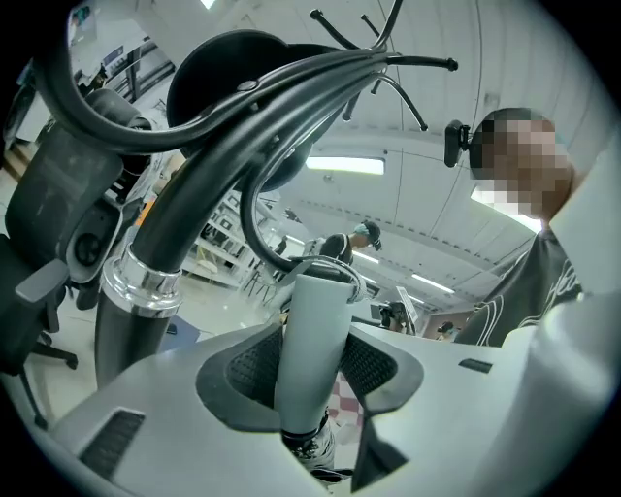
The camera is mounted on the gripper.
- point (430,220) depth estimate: 2.018m
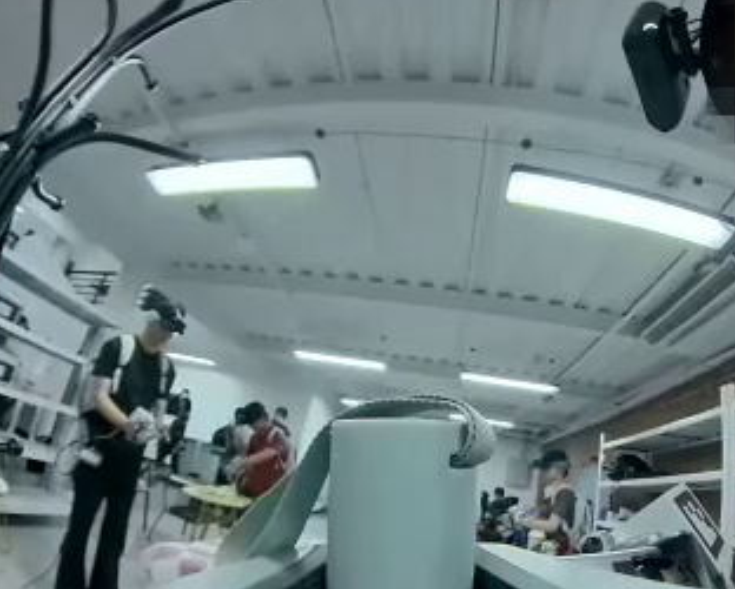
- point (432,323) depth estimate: 3.806m
